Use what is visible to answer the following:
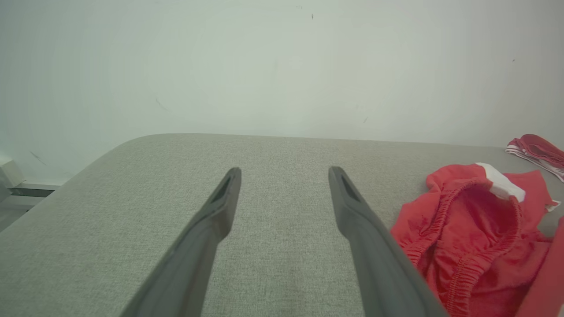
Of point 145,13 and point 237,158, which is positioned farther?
point 145,13

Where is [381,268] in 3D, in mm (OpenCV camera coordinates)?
(29, 30, 62)

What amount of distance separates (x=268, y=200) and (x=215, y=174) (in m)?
0.10

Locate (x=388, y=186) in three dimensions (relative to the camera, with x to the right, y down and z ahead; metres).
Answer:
(0.153, 0.028, 0.307)

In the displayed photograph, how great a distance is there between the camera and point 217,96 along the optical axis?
0.58 metres

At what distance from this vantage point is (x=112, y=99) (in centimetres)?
58.0

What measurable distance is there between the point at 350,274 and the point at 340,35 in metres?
0.54

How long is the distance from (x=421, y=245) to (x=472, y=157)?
354mm

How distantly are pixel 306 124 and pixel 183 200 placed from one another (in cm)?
44.2

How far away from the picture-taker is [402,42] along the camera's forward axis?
20.85 inches

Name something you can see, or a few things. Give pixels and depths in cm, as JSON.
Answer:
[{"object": "garment", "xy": [467, 238], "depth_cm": 19.5}]

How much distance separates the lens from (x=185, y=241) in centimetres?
6.8

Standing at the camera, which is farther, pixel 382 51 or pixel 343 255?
pixel 382 51

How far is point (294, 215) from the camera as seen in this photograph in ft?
0.83

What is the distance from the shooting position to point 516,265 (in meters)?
0.18

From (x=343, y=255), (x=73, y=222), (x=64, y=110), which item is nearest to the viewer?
(x=343, y=255)

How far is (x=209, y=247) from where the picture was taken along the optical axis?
0.242 feet

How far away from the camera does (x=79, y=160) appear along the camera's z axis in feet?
2.18
